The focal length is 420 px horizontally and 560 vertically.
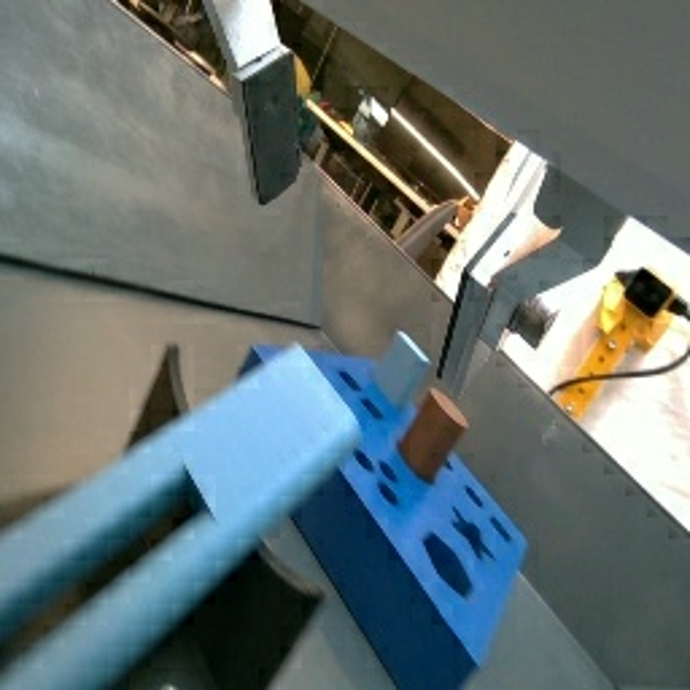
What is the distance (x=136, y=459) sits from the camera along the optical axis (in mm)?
169

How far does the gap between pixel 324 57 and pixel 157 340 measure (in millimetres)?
4431

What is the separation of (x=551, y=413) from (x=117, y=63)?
560 mm

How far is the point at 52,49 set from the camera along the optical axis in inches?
13.46

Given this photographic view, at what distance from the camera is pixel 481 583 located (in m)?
0.307

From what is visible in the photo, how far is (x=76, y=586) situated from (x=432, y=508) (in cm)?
25.3

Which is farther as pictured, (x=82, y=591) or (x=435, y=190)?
(x=435, y=190)

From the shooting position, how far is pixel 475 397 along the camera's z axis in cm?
56.1

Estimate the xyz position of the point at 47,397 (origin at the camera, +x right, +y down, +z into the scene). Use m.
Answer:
(-0.171, 0.023, 0.246)

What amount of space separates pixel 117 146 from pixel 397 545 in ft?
1.160

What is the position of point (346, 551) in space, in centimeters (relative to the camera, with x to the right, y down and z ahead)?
(0.6, 10.6, 28.6)

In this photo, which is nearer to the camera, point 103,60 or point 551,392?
point 103,60

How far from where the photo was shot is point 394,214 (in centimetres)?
305.1

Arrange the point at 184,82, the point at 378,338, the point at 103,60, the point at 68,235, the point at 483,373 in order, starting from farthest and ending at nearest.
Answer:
the point at 378,338 → the point at 483,373 → the point at 184,82 → the point at 103,60 → the point at 68,235

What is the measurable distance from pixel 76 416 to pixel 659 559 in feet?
1.869

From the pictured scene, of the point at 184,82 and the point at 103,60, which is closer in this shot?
the point at 103,60

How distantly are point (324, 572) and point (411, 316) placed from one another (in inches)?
14.51

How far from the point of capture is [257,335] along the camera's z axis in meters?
0.495

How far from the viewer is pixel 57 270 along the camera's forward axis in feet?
1.089

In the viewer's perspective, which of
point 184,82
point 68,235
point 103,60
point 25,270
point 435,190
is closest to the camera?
point 25,270

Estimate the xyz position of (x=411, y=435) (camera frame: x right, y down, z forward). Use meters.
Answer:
(0.066, 0.060, 0.375)

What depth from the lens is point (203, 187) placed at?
47.0 centimetres

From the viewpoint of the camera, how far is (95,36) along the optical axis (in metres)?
0.376
